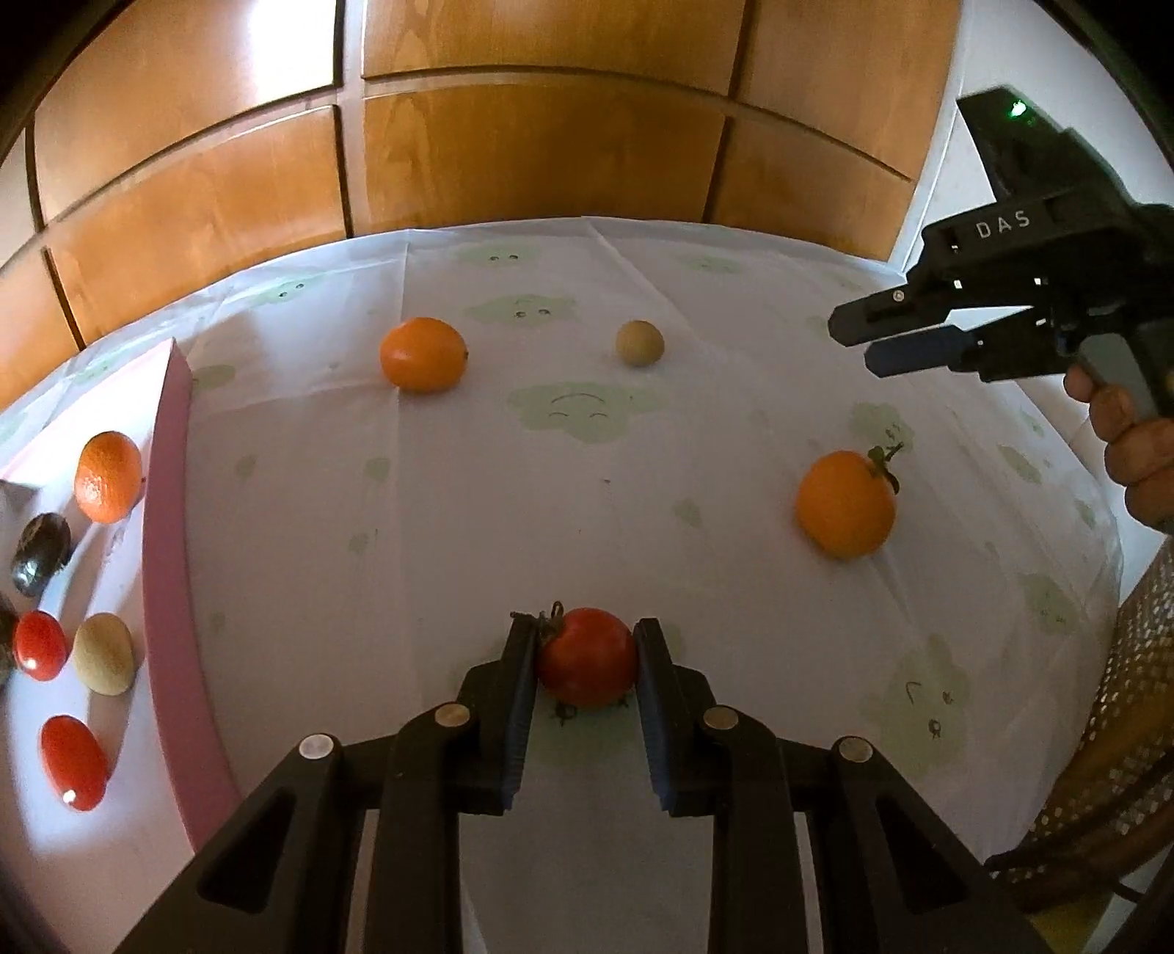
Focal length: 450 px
Between the claim that the leafed orange near (846, 503) is further left than the small tan fruit near (639, 343) and the claim that the small tan fruit near (639, 343) is further left than the leafed orange near (846, 503), which is mistaken, the first claim or the second claim?
the first claim
If the leafed orange near (846, 503) were shoved to the right across the picture, would it head toward the middle or the edge?
the edge
